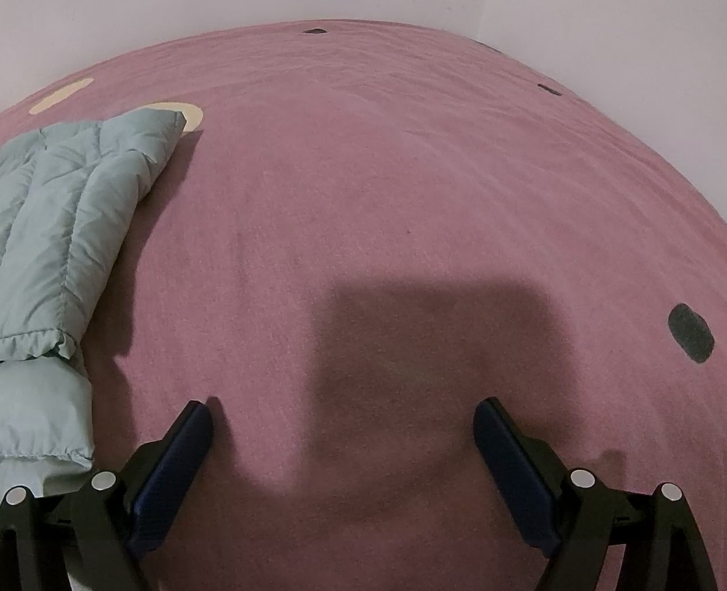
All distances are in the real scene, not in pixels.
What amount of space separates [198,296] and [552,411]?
0.467 ft

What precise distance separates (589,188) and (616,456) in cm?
20.6

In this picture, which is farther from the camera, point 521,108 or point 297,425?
point 521,108

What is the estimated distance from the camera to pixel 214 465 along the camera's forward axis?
92 mm

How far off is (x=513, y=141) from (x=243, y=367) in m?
0.26

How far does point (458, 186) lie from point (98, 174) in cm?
19.1

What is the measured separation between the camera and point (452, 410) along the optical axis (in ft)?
0.36

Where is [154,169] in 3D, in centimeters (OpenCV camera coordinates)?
(-10.8, -6.8, 15.5)

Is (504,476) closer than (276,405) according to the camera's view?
Yes

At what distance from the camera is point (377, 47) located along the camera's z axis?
40.0 cm

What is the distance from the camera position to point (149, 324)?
0.390 feet

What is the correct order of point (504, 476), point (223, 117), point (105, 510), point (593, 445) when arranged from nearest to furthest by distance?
point (105, 510)
point (504, 476)
point (593, 445)
point (223, 117)

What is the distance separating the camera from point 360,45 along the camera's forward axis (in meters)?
0.40

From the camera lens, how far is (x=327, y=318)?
0.424 feet

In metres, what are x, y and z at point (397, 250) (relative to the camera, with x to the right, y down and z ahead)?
(0.015, -0.020, 0.154)

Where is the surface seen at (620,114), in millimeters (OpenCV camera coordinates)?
(475, -336, 464)

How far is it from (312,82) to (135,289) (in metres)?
0.25

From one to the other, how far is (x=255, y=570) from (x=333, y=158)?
20.0cm

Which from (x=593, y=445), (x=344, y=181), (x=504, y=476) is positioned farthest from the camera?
(x=344, y=181)

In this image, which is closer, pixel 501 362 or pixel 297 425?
pixel 297 425

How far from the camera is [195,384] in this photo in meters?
0.11

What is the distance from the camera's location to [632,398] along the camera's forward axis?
118 millimetres

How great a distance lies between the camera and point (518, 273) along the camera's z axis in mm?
155
